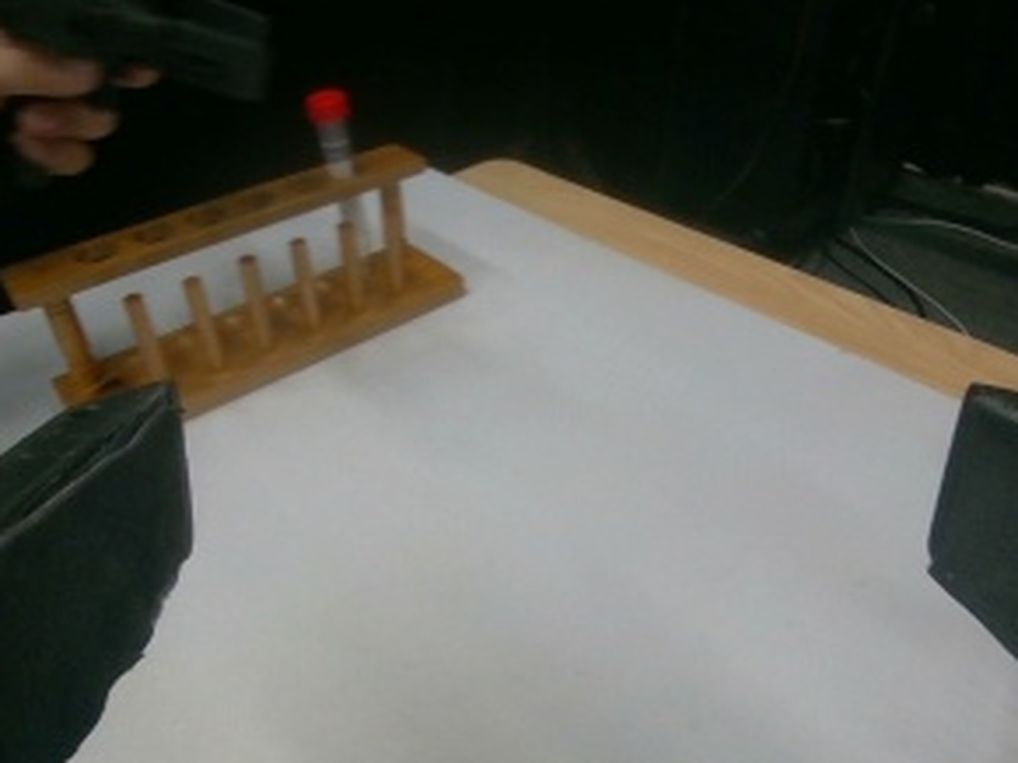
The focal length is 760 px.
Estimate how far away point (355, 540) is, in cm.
34.0
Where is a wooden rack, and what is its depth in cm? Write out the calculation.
Pixel: (243, 344)
Edges: (65, 352), (407, 241)
Size in the image = sqrt((407 - 65)^2 + (352 - 241)^2) = 360 px
Real size ≈ 20.3 cm
Depth = focal length * real size / size in the image = 760 * 20.3 / 360 = 42.9 cm
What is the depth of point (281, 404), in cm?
41.9
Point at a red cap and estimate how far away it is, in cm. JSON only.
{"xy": [327, 99], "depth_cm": 42.7}
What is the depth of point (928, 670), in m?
0.278
